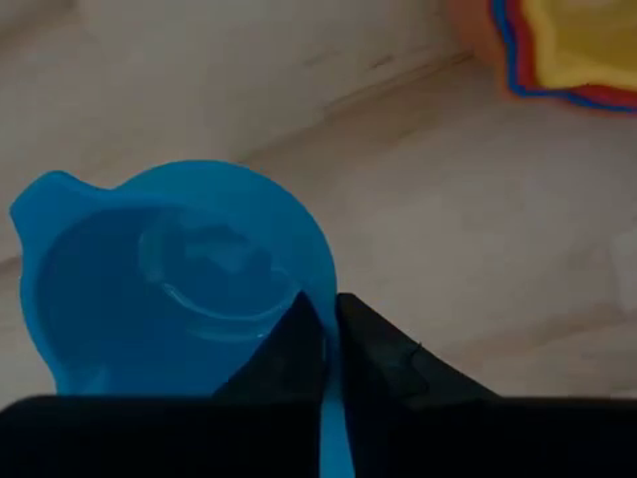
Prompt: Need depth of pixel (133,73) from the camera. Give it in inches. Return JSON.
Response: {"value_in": 6.4}

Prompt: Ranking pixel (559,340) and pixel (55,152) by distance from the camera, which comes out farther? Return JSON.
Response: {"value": "pixel (559,340)"}

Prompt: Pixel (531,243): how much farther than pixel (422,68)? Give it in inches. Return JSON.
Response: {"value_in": 1.2}

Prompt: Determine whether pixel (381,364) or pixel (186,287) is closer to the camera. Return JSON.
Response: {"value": "pixel (381,364)"}

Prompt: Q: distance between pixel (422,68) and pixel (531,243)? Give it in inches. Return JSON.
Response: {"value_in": 3.5}

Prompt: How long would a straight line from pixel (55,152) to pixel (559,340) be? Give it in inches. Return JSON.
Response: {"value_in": 9.8}

